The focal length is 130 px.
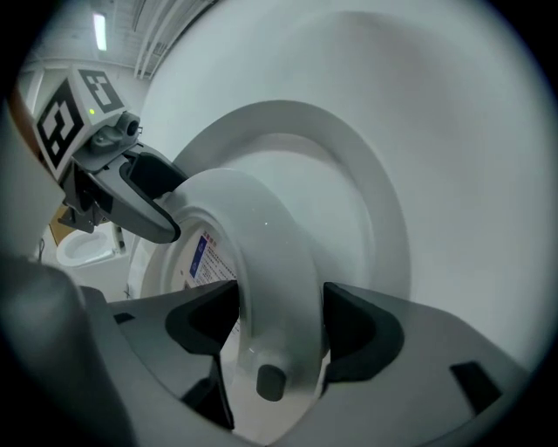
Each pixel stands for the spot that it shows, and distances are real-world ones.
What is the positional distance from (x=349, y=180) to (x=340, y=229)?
0.047m

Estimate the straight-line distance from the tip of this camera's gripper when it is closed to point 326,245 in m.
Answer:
0.061

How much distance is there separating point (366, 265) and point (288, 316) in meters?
0.080

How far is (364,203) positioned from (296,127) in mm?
103

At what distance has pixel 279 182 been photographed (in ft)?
0.500

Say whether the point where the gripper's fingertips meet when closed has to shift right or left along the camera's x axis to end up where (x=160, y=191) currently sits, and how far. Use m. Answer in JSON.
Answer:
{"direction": "left", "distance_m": 0.161}

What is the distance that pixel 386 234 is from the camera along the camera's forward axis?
0.275 ft

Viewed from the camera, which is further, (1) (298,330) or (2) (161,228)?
(2) (161,228)

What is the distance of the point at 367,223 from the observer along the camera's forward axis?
10.3 centimetres

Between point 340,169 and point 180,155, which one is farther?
point 180,155

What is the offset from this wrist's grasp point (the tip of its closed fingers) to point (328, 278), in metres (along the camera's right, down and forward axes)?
(0.055, 0.006, 0.012)

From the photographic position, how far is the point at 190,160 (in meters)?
0.167

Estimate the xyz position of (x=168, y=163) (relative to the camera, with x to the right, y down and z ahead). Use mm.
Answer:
(-155, -77, 144)

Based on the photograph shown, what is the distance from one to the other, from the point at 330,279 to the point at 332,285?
0.039 metres

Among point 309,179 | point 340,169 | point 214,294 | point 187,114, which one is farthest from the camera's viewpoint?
point 187,114

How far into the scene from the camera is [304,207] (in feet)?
0.449

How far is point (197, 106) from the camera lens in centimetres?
29.8

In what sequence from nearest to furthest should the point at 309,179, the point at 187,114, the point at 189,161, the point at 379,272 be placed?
the point at 379,272, the point at 309,179, the point at 189,161, the point at 187,114

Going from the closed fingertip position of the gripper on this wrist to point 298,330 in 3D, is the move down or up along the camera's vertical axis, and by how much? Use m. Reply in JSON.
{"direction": "down", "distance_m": 0.020}

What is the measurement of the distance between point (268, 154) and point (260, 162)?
1.5 centimetres

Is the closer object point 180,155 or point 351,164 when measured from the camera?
point 351,164

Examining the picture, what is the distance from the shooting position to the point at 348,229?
0.377ft

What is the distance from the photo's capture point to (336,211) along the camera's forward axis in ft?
0.399

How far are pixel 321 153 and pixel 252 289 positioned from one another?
5.43 inches

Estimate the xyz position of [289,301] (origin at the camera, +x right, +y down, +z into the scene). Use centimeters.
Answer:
(0.6, 5.4, 7.8)

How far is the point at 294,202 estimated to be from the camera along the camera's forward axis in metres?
0.142

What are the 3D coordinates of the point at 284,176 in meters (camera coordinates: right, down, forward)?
(0.006, -0.049, 0.150)
